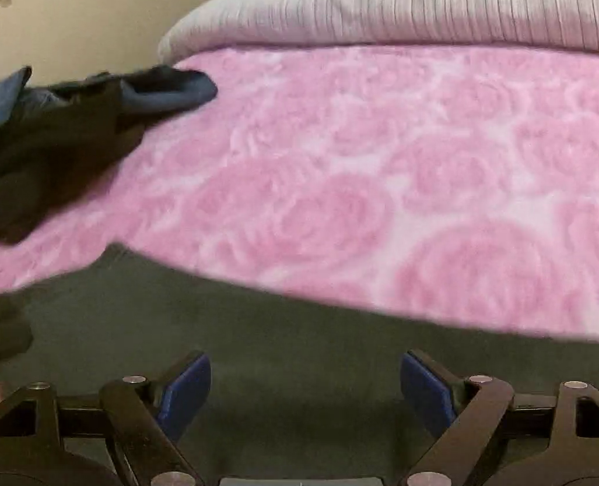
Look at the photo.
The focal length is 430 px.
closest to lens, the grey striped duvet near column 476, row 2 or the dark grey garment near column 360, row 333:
the dark grey garment
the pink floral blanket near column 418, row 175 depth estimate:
329 mm
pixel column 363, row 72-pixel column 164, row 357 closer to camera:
pixel column 164, row 357
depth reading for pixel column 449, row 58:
491 mm
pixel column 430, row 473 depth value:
59 mm
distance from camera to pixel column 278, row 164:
391 mm
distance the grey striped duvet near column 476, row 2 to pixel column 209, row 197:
452 mm
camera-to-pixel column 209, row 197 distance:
376 mm
